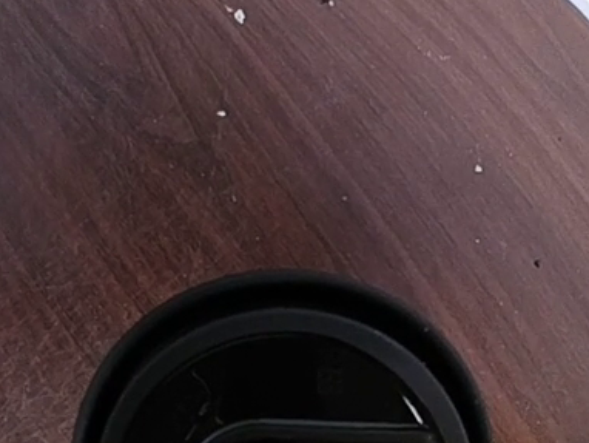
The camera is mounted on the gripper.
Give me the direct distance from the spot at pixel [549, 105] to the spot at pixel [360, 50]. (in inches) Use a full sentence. The vector from the spot at pixel [549, 105] to the spot at pixel [360, 50] has a length of 4.2 in.
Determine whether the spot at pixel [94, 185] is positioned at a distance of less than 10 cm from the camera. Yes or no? No.
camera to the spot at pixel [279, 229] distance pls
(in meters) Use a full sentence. The z-distance from the camera to the spot at pixel [279, 229] is 0.223 m.
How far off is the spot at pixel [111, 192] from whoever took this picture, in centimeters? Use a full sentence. The spot at pixel [111, 192] is at a depth of 21.9 cm.
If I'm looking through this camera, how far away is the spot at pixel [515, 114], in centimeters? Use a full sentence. The z-distance from the camera to the spot at pixel [515, 114] is 24.9 cm.
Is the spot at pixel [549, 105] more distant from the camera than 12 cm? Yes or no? Yes.
